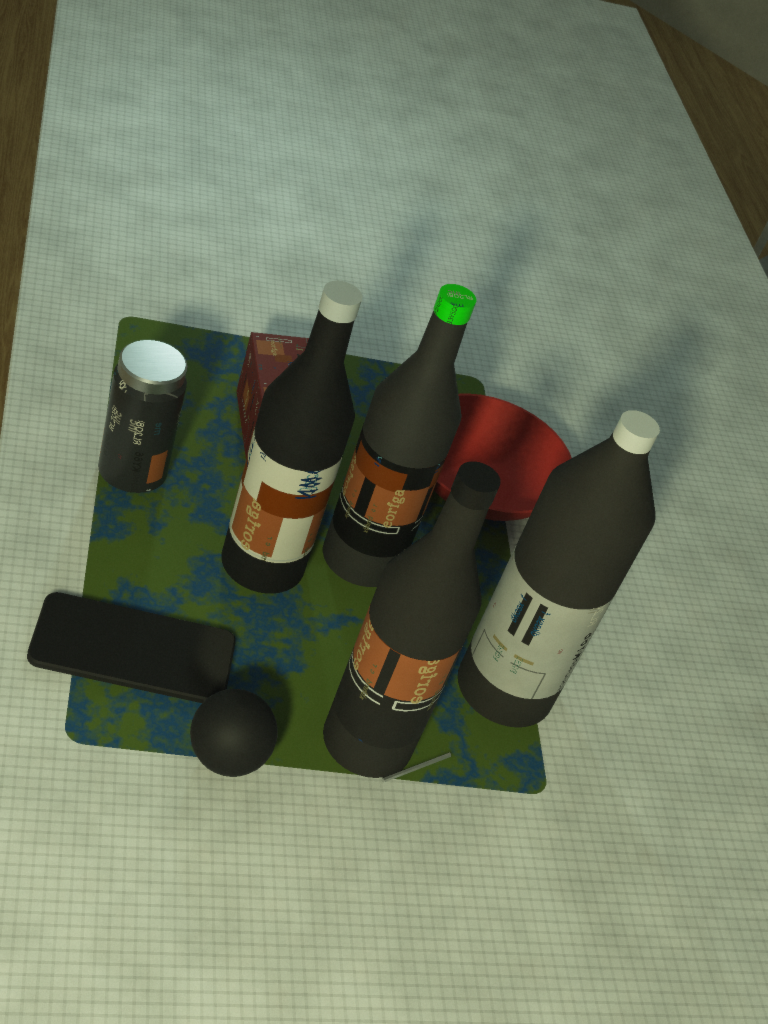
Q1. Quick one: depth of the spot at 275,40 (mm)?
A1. 1980

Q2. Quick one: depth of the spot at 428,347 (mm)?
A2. 1125

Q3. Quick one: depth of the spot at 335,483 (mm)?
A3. 1366

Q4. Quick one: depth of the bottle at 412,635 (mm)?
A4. 1015

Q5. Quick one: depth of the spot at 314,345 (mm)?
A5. 1088

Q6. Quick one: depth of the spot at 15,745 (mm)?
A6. 1068

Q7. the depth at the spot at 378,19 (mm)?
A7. 2113

